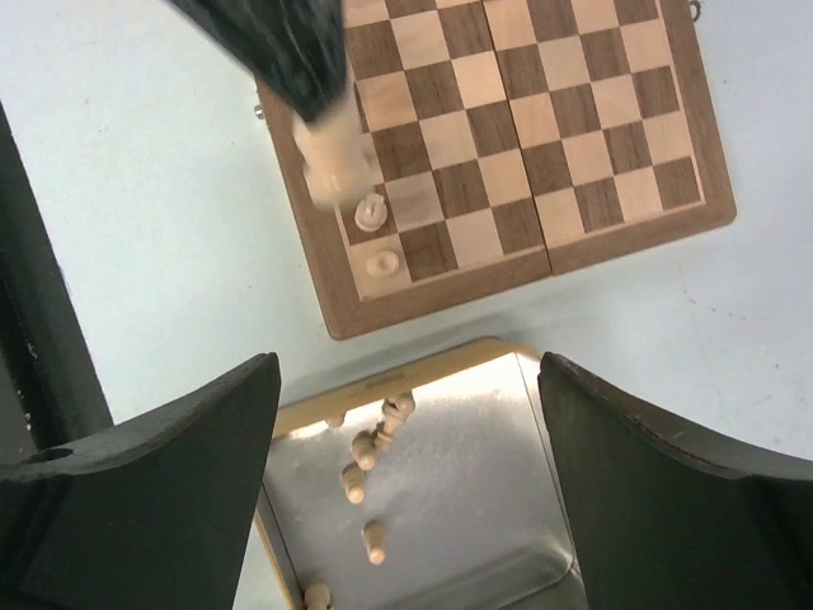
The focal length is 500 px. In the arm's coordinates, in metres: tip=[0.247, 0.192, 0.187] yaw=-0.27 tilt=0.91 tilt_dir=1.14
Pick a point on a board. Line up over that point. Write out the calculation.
Board: at (540, 136)
Where the gripper would land: (361, 338)
Gap right in the image ≈ 0.112 m
Gap up in the image ≈ 0.124 m
Image right, in the arm's axes = (cos(yaw), sin(yaw)) = (cos(-0.27), sin(-0.27)) = (0.964, -0.267)
Image up, in the arm's axes = (-sin(yaw), cos(yaw)) = (0.267, 0.964)
Move = gap right * image right + gap up * image up = 0.112 * (0.964, -0.267) + 0.124 * (0.267, 0.964) = (0.141, 0.090) m
Goal = tip + move = (0.247, 0.192) + (0.141, 0.090) = (0.388, 0.282) m
Distance to move = sqrt(0.141^2 + 0.090^2) = 0.167 m
Lined up before the move (within 0.02 m)? 0.167 >= 0.02, so no
